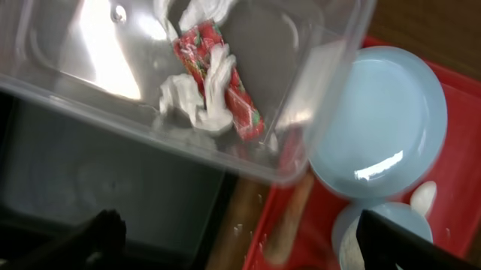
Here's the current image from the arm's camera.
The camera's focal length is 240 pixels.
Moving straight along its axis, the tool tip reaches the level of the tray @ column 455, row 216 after 7.5 inches.
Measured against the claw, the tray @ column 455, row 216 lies right.
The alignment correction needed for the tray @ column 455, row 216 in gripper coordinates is 12.1 inches right and 7.2 inches down.
